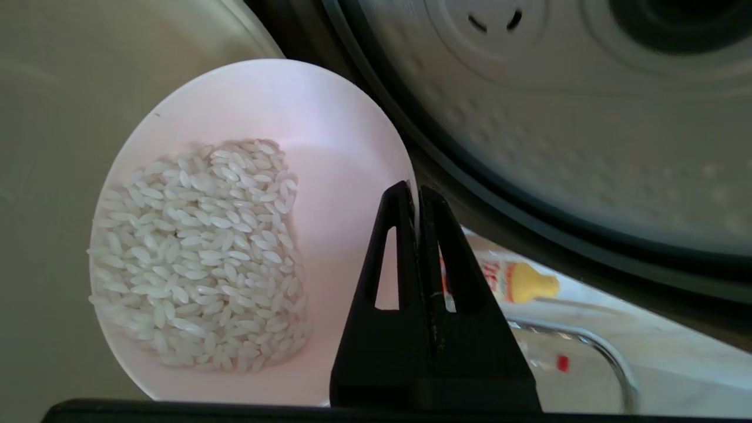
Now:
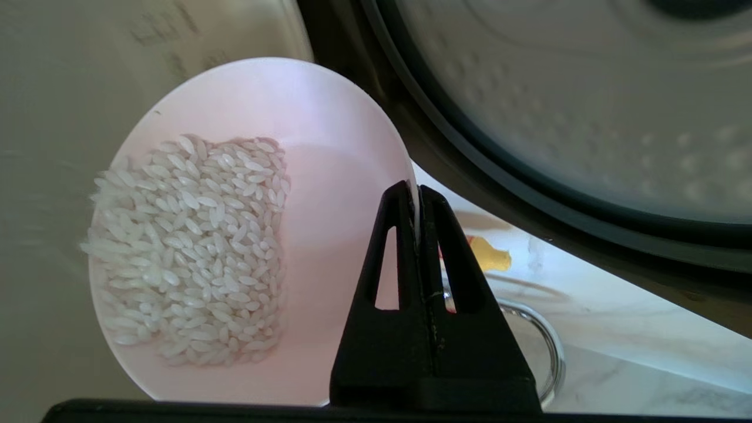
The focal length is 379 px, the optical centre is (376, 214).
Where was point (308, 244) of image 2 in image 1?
[323, 308]
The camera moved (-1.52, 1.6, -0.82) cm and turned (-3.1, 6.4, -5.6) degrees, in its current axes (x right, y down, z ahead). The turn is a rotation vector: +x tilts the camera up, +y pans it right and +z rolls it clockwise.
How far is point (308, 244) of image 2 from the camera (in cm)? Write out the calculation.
Same point in image 1: (323, 308)
Lens distortion: small
Corrected for the turn = (323, 308) rotated by (3.1, -6.4, 5.6) degrees = (272, 281)
Parallax in y = 281 - 244 = 37 px
Pixels from centre = 281 - 214 = 67 px
Depth = (focal length * move down - pixels from centre * move ahead) / parallax = (379 * 1.6 - 67 * (-0.82)) / 37 = (606.4 - (-54.94)) / 37 = 661.34 / 37 = 17.9 cm
